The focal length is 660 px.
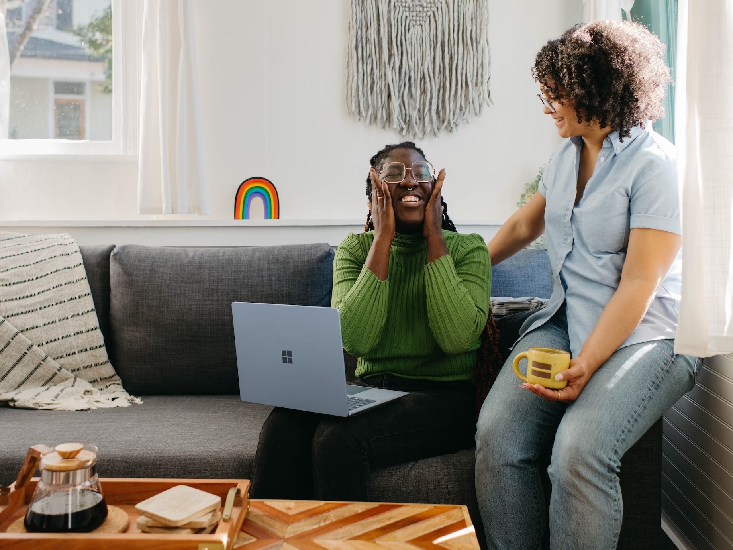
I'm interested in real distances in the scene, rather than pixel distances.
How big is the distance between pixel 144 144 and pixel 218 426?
1.25 m

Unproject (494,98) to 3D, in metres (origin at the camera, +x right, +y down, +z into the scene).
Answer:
(0.51, -0.71, 2.66)

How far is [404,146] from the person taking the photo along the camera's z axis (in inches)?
69.2

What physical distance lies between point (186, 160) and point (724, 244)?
1817mm

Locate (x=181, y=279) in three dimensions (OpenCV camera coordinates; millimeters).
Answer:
(-574, 14, 2031)

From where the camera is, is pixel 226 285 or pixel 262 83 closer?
pixel 226 285

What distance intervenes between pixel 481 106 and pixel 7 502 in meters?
2.20

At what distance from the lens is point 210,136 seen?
8.50 feet

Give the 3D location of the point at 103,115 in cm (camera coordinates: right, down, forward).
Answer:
(-106, -64, 262)

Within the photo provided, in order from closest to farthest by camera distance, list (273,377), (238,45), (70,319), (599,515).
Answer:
1. (599,515)
2. (273,377)
3. (70,319)
4. (238,45)

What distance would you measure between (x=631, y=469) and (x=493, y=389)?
1.08 ft

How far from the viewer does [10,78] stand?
8.44ft

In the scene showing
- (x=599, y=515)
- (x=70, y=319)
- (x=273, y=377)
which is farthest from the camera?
(x=70, y=319)

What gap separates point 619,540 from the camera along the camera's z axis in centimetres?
144

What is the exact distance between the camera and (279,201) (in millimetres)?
2628

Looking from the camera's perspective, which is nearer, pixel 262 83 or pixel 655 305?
pixel 655 305

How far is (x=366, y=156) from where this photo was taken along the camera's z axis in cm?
265

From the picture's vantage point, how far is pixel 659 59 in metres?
1.51

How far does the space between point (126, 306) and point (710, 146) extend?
5.35 ft

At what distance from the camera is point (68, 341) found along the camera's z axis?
1971 millimetres

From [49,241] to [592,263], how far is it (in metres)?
1.65

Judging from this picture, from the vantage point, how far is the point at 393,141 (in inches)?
105

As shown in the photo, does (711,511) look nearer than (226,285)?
Yes
